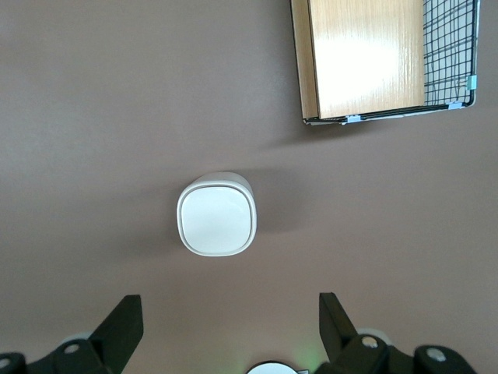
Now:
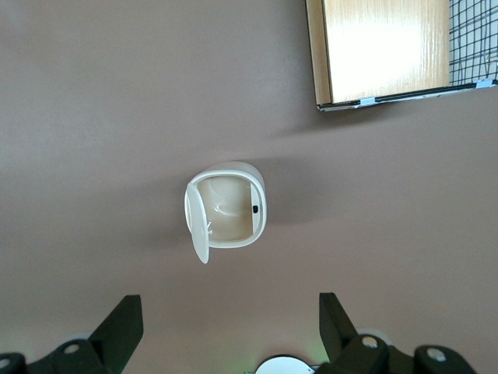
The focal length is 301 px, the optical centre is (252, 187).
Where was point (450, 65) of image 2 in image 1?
[425, 86]
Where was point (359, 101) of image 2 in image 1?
[346, 119]
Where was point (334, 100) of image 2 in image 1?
[322, 116]
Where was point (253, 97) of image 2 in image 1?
[242, 110]
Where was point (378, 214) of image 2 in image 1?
[360, 222]
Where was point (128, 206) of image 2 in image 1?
[117, 215]
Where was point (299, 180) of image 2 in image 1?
[286, 190]
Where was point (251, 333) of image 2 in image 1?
[239, 339]
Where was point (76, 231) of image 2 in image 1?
[62, 242]
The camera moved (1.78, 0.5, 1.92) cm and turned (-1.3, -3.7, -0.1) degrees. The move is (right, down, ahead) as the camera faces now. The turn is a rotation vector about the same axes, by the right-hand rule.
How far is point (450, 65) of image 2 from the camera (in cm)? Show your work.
In image 1: (425, 86)
Lens distortion: small
With the camera's turn undone = (425, 86) rotated by (1.3, 3.7, 0.1) degrees = (454, 74)
Shift in y = 74 - 65 = 9 px, too small to triangulate
Estimated depth ~ 39.1 cm
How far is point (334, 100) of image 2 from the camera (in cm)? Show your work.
In image 1: (322, 116)
Lens distortion: small
With the camera's turn undone = (322, 116) rotated by (1.3, 3.7, 0.1) degrees = (343, 108)
Shift in x = 343 - 334 = 9 px, too small to triangulate
Estimated depth ~ 41.2 cm
